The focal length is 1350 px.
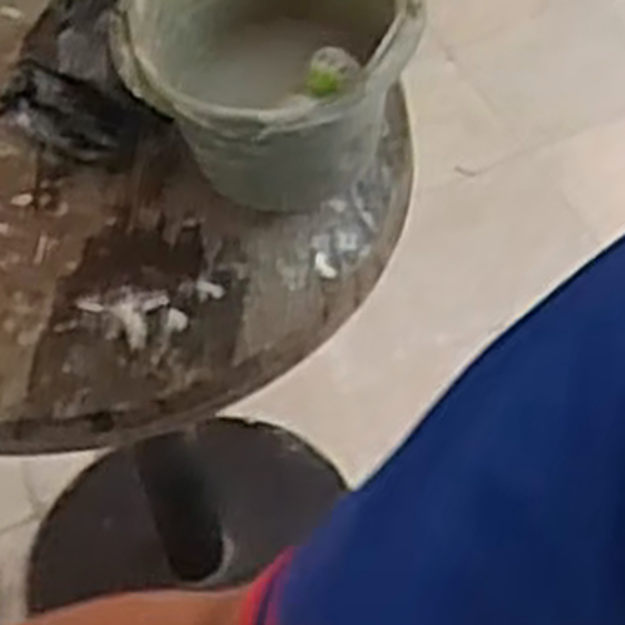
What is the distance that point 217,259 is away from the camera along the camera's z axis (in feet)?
3.740

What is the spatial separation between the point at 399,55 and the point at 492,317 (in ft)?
3.429

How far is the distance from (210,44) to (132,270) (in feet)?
0.659

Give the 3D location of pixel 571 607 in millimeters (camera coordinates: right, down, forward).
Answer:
(58, 65, 303)

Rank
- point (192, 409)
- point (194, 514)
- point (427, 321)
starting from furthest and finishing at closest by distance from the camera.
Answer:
1. point (427, 321)
2. point (194, 514)
3. point (192, 409)

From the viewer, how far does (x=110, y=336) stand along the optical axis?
1088 millimetres

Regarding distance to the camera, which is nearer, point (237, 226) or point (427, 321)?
point (237, 226)

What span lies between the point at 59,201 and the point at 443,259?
874mm

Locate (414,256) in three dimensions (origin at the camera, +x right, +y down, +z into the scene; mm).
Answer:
(148, -82, 1955)

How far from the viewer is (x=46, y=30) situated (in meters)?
1.333

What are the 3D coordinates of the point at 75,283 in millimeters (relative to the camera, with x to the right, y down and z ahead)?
(-192, -25, 1131)

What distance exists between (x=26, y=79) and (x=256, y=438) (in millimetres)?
704

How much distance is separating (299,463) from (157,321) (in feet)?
2.559

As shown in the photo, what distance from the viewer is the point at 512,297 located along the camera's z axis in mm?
2040

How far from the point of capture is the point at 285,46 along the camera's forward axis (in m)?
1.157

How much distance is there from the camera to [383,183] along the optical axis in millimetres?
1173

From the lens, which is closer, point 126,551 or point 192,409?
point 192,409

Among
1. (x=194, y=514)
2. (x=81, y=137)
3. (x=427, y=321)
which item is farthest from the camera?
(x=427, y=321)

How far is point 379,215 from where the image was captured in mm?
1170

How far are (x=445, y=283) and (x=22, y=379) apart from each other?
0.980 m

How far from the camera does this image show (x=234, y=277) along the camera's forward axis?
3.682ft

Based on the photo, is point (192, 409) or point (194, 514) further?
point (194, 514)

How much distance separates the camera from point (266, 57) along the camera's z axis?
1.151m
